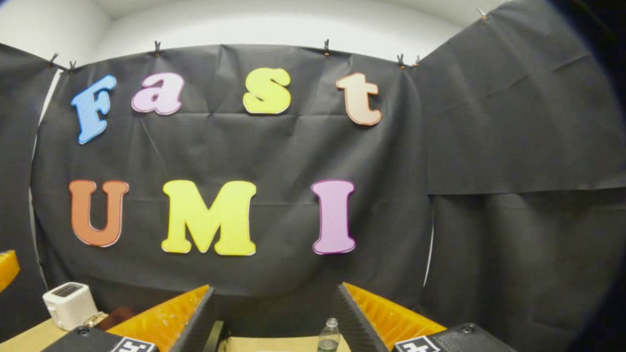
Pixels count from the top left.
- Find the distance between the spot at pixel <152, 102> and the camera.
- 75.9 centimetres
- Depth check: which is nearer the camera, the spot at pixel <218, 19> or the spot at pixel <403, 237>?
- The spot at pixel <403, 237>
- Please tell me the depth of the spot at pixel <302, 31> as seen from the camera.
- 105.3 centimetres
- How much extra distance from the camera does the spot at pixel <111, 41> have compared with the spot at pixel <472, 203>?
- 27.0 centimetres
